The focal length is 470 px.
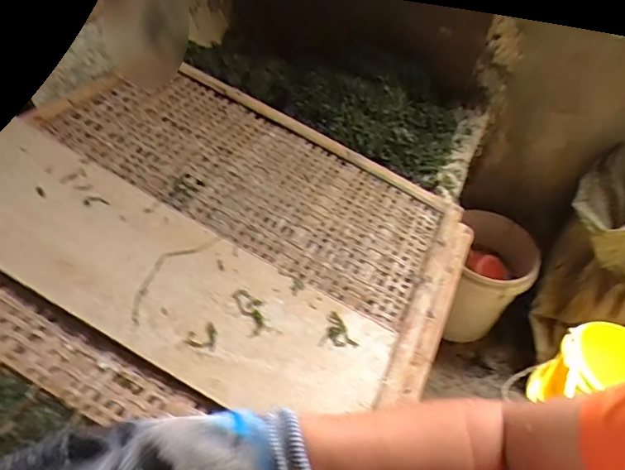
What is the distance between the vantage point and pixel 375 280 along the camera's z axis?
2.663ft

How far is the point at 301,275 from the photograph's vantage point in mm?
772

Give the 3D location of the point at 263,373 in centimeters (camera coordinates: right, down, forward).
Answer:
(-6.7, 18.7, 64.0)

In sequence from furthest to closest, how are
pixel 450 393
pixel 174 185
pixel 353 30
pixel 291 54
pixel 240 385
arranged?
1. pixel 450 393
2. pixel 291 54
3. pixel 353 30
4. pixel 174 185
5. pixel 240 385

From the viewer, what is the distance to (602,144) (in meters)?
1.577

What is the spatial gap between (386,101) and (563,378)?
772 millimetres

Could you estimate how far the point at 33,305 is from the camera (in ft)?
2.080

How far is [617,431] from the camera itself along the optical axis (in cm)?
25.7

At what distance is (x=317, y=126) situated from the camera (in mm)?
1035

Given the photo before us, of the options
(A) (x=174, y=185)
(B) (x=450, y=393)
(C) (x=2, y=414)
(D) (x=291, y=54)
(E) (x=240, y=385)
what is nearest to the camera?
(C) (x=2, y=414)

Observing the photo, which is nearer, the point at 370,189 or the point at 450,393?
the point at 370,189

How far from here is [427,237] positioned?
931mm

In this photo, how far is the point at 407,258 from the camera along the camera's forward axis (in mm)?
864

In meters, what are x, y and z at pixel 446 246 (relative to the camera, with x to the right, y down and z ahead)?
(0.263, 0.024, 0.931)

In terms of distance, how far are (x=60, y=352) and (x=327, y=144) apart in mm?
618

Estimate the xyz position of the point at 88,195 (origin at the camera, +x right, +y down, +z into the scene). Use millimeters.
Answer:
(-352, -62, 744)

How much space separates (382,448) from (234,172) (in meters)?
0.633

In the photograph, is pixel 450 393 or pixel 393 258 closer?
pixel 393 258

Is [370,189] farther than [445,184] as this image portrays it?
No

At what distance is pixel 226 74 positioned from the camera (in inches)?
47.32

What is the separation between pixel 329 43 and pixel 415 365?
77.6 centimetres

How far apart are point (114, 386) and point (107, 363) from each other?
0.034 meters

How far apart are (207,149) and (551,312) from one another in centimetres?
120.9
